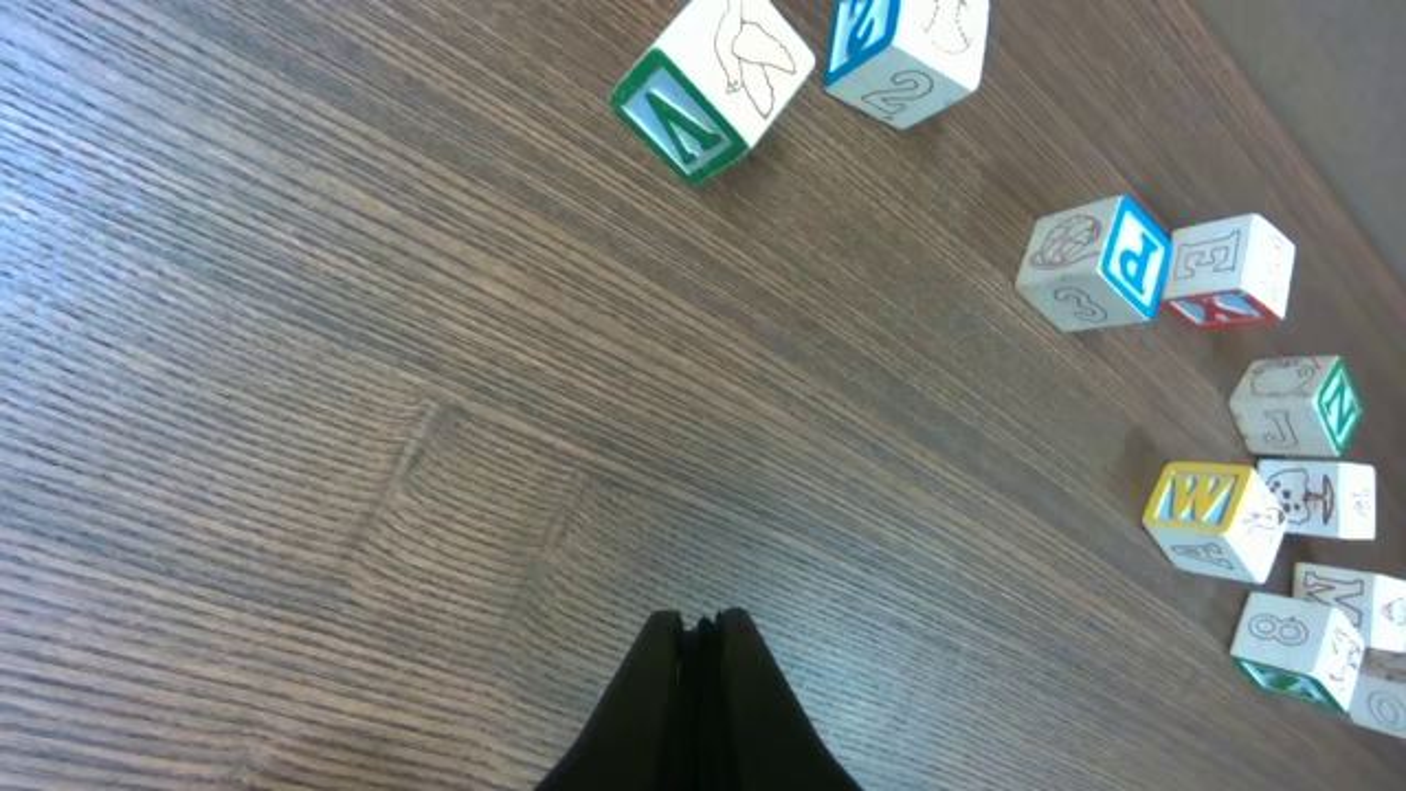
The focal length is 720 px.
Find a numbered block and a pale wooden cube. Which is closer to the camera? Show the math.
Numbered block: pixel (699, 97), depth: about 15.1 cm
Pale wooden cube: pixel (1297, 405), depth: about 27.4 cm
Comparison: 15.1 < 27.4
Answer: numbered block
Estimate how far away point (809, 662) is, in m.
0.193
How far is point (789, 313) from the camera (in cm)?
19.4
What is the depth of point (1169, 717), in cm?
27.0
